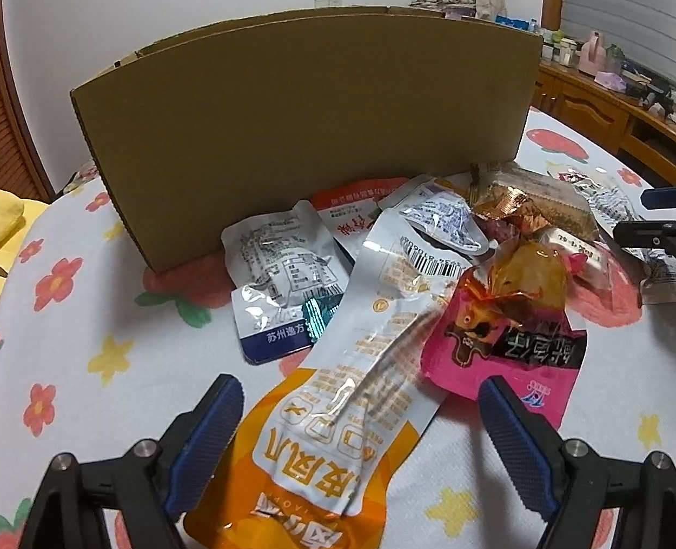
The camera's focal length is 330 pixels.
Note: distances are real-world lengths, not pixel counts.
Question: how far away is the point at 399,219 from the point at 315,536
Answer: about 0.141 m

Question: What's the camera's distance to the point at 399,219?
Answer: about 0.161 m

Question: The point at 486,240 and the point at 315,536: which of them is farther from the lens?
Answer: the point at 486,240

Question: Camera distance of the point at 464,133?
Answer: about 0.212 m

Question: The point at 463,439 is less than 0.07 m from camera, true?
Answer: no

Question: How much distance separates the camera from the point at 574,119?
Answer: about 1.004 m

